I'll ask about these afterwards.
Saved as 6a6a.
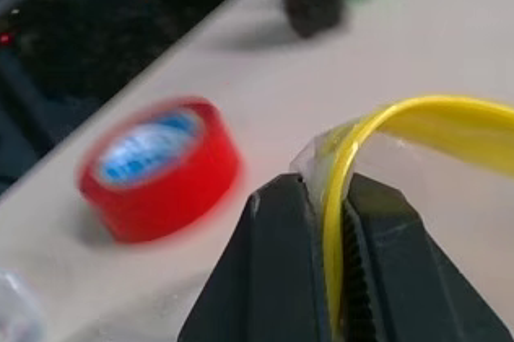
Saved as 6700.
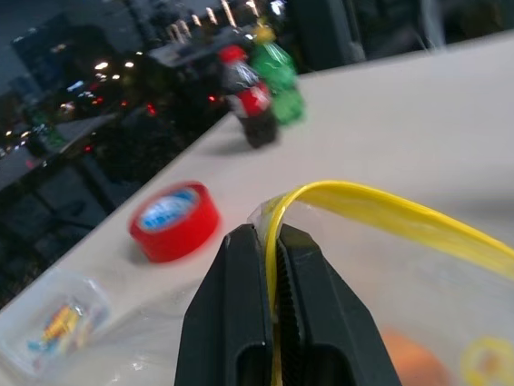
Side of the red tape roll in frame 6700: left.
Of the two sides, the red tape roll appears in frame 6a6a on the left.
